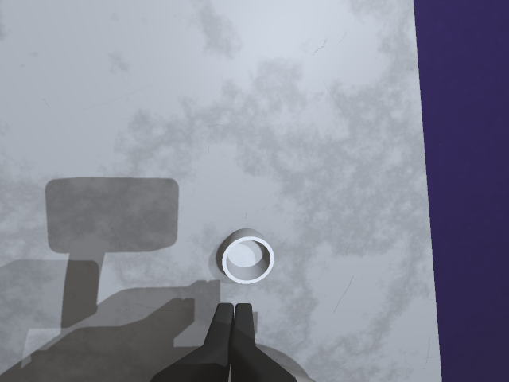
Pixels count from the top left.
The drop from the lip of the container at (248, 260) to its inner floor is 14 mm.
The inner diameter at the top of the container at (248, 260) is 27 mm.
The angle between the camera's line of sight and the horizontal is 73 degrees.
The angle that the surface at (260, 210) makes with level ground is 0 degrees.
